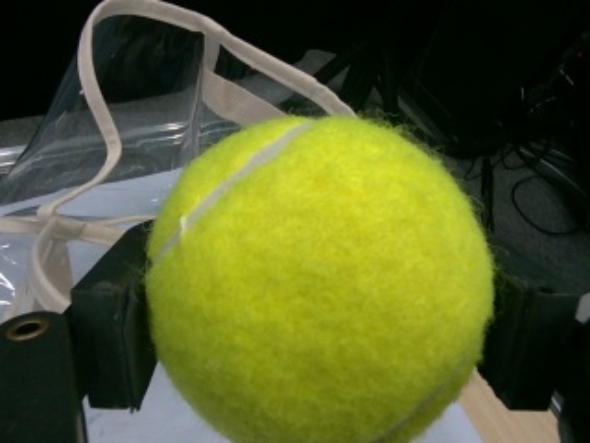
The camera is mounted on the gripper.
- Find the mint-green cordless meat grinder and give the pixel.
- Mint-green cordless meat grinder not found
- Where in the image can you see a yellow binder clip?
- Not in view
- Locate a ball with one point.
- x=319, y=285
- Where in the image can you see the bag?
- x=109, y=130
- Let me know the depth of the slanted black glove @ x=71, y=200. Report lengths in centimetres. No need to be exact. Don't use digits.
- Not visible
